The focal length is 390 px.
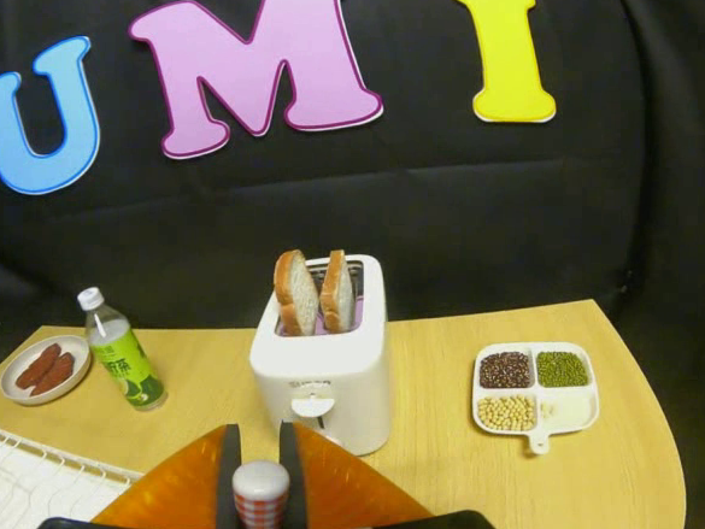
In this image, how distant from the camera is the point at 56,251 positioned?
0.63m

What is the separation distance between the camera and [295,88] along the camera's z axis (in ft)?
1.75

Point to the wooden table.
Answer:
[567,495]

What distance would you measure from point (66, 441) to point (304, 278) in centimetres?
43.2

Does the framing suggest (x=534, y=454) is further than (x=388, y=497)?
Yes

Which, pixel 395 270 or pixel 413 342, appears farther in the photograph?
pixel 395 270

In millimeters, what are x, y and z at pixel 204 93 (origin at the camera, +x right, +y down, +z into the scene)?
(-213, -306, 523)

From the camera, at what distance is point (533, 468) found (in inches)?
12.81

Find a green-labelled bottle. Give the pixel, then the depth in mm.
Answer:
[123, 350], 412 mm

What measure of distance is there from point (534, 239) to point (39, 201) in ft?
3.08

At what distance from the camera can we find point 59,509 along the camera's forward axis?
276 millimetres

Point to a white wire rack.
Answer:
(1, 495)

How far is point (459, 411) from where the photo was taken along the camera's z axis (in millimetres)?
421

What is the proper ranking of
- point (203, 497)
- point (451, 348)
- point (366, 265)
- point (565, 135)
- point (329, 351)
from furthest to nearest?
point (565, 135) → point (451, 348) → point (366, 265) → point (329, 351) → point (203, 497)

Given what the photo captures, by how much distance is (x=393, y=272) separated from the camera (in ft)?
2.24

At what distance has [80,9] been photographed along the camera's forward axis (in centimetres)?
41.4

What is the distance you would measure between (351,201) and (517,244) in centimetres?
31.6

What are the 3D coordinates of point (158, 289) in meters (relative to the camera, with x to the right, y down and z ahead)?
(-0.361, 0.055, 0.675)

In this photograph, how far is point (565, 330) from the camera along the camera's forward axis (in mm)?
514

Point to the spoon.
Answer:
(262, 507)

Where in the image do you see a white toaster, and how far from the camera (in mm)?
[323,375], 311 mm

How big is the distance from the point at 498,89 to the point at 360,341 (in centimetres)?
51.2
